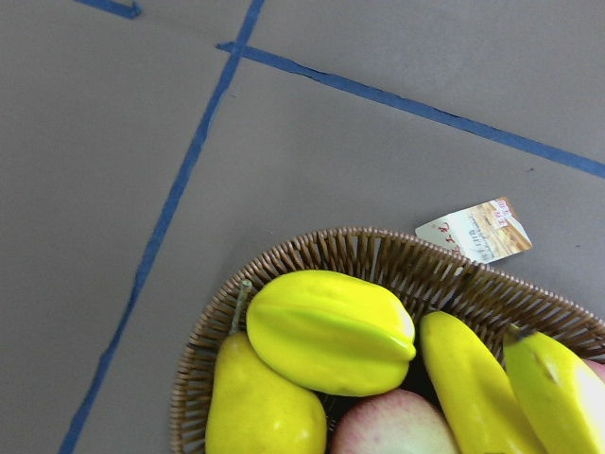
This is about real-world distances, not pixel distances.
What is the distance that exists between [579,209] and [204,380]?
293 millimetres

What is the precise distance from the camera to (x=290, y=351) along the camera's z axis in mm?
251

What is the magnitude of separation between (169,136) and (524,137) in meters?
0.271

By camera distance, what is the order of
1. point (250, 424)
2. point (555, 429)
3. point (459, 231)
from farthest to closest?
point (459, 231), point (250, 424), point (555, 429)

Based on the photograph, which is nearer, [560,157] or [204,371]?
[204,371]

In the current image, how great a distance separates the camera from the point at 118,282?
1.081ft

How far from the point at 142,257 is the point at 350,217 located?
160 millimetres

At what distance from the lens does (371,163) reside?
13.07 inches

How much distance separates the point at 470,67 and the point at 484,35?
29mm

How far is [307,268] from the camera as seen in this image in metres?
0.294

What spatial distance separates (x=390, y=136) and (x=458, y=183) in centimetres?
6.1

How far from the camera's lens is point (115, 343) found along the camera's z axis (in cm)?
32.4

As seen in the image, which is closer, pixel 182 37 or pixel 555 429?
pixel 555 429

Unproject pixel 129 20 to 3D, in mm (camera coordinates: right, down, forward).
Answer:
(-142, -167, 355)

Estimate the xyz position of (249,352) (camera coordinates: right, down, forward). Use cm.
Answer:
(-3.3, 7.6, 26.2)

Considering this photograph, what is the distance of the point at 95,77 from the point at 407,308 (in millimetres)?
302

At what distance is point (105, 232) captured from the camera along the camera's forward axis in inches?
13.18

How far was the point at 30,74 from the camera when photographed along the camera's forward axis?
0.353 meters

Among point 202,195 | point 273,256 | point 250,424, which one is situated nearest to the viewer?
point 250,424

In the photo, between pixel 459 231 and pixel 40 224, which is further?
pixel 40 224

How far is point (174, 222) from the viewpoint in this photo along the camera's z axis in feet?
1.093

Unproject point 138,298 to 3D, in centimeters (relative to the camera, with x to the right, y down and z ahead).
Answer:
(-12.4, 5.5, 32.7)

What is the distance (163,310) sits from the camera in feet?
1.067
